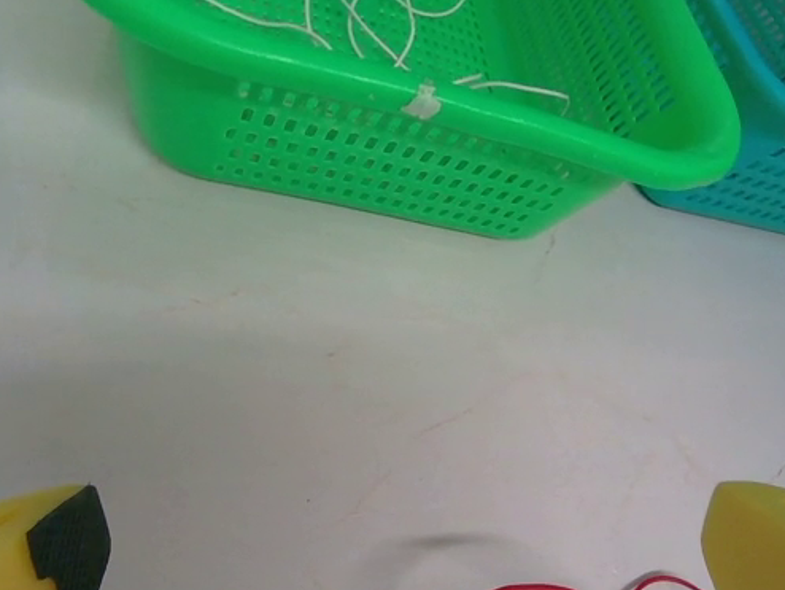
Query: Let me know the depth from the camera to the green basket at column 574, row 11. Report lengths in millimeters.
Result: Maybe 340 millimetres.
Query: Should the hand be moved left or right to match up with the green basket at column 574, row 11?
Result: From what I can see, right.
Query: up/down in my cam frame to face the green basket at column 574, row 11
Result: It has to go up to point at the green basket at column 574, row 11.
